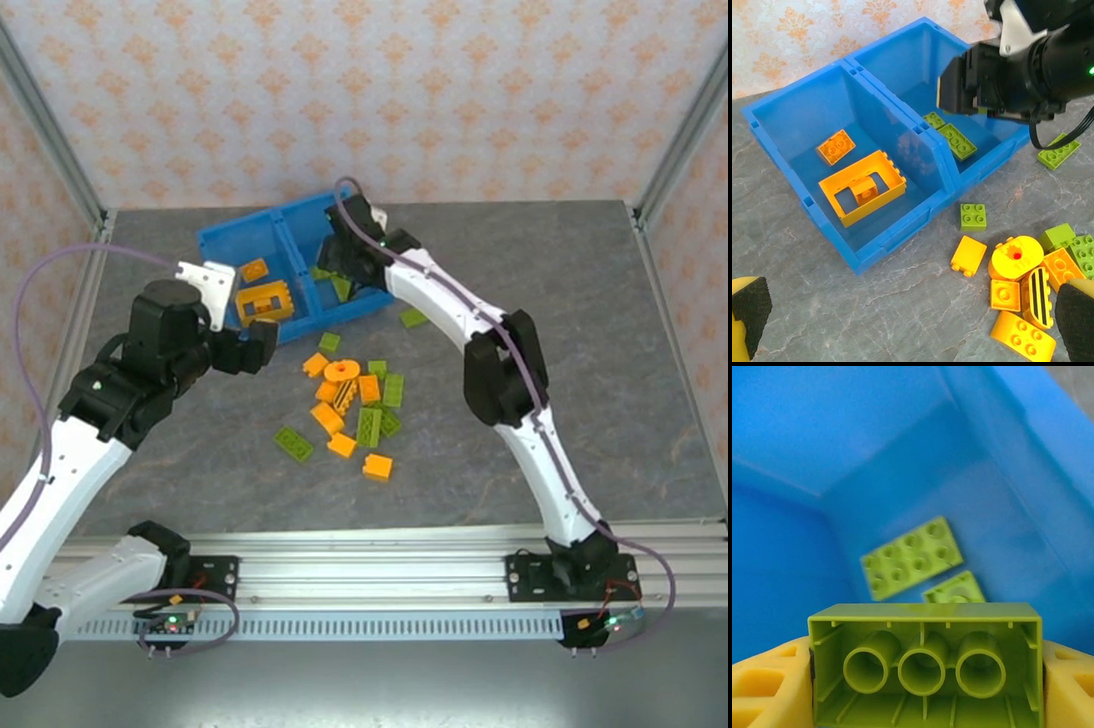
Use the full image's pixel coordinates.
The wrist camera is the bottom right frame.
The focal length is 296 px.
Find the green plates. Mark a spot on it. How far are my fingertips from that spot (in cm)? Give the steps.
Where the fingertips would meet: at (932, 655), depth ≈ 9.3 cm
Green plates: at (911, 566), depth ≈ 18.2 cm
Ahead = object depth - fingertip depth = 18.2 - 9.3 = 8.9 cm
Right of the fingertips ≈ -1.3 cm
Down from the fingertips ≈ -2.2 cm
Straight-line distance = √(ahead² + right² + down²) = √(8.9² + (-1.3)² + (-2.2)²) = 9.3 cm
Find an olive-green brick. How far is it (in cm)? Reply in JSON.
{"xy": [924, 660], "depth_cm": 8.6}
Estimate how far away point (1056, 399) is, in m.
0.068
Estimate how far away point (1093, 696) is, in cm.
6.9
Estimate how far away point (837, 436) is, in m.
0.192
